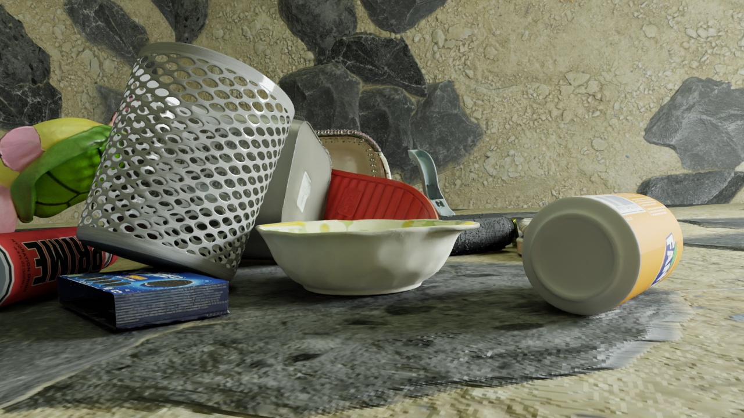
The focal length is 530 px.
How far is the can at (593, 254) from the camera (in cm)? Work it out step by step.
Edges: (522, 254), (682, 254)
Actual span ≈ 12.0 cm
Span in the image = 682 - 522 = 160 px
Depth = focal length × actual span / span in the image = 530 × 12.0 / 160 = 39.8 cm
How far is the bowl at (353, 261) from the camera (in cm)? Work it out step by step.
Edges: (256, 229), (479, 226)
Actual span ≈ 20.7 cm
Span in the image = √((479 - 256)² + (229 - 226)²) = 223 px
Depth = focal length × actual span / span in the image = 530 × 20.7 / 223 = 49.2 cm
